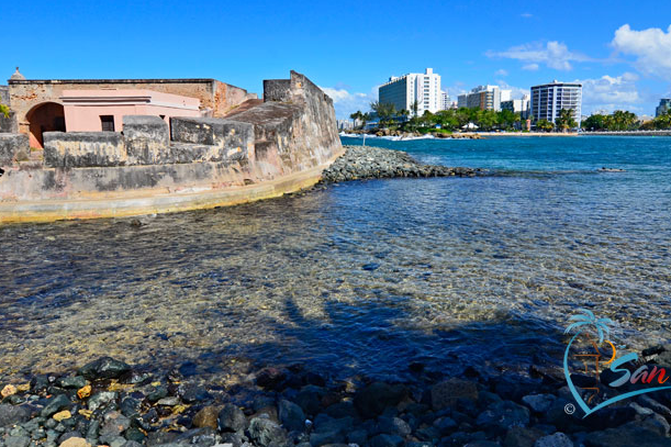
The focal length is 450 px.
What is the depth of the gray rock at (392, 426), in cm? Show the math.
Edges: (377, 423), (411, 429)
Real size ~ 24.5 cm
Apparent size = sqrt((411 - 377)**2 + (429 - 423)**2) = 35 px
Depth = focal length * real size / apparent size = 450 * 24.5 / 35 = 315.0 cm
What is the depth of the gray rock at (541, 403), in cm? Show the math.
Edges: (521, 399), (555, 400)
Real size ~ 26.3 cm
Apparent size = sqrt((555 - 521)**2 + (400 - 399)**2) = 34 px
Depth = focal length * real size / apparent size = 450 * 26.3 / 34 = 348.1 cm
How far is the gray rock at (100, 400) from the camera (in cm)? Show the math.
Edges: (87, 405), (117, 393)
Real size ~ 26.6 cm
Apparent size = sqrt((117 - 87)**2 + (405 - 393)**2) = 32 px
Depth = focal length * real size / apparent size = 450 * 26.6 / 32 = 374.1 cm
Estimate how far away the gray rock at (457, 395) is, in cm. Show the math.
Edges: (430, 399), (477, 386)
Real size ~ 39.5 cm
Apparent size = sqrt((477 - 430)**2 + (399 - 386)**2) = 49 px
Depth = focal length * real size / apparent size = 450 * 39.5 / 49 = 362.8 cm
